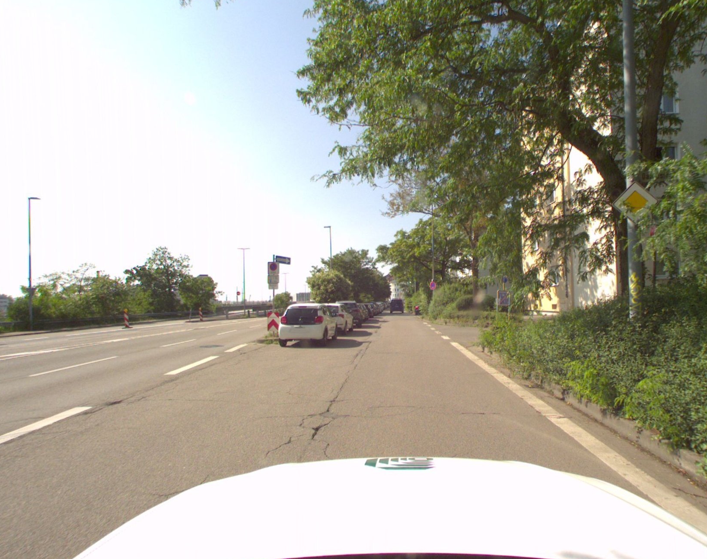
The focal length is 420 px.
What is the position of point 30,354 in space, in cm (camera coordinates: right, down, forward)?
(-1037, 242, 1458)

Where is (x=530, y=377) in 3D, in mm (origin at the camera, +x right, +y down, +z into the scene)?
(3277, 1790, 7370)

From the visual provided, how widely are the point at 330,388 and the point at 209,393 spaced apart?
2077 mm

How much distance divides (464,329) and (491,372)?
1372cm

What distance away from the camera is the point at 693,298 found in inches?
202

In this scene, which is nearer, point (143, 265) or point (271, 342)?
point (271, 342)

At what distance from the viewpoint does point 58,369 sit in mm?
10819

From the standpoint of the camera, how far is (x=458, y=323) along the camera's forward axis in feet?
83.7

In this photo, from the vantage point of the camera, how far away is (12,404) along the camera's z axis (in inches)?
280

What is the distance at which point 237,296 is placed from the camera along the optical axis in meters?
65.0

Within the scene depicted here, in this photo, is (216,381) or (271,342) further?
(271,342)

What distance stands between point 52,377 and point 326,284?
24.1m

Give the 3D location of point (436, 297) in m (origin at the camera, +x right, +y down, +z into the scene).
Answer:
(6.39, 1.35, 31.40)

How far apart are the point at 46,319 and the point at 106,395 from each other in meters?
36.0

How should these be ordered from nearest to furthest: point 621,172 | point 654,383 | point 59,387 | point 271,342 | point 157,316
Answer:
point 621,172
point 654,383
point 59,387
point 271,342
point 157,316

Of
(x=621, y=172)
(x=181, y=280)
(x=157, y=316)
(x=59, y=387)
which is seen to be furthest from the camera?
(x=181, y=280)

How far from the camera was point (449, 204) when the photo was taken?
1067 cm

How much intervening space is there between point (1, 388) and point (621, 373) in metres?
10.6

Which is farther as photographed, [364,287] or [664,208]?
[364,287]

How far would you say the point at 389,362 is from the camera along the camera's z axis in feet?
34.1

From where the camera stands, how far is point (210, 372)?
31.6 feet

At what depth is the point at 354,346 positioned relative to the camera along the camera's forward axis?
14.5m

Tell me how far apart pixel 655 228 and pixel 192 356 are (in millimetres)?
12404
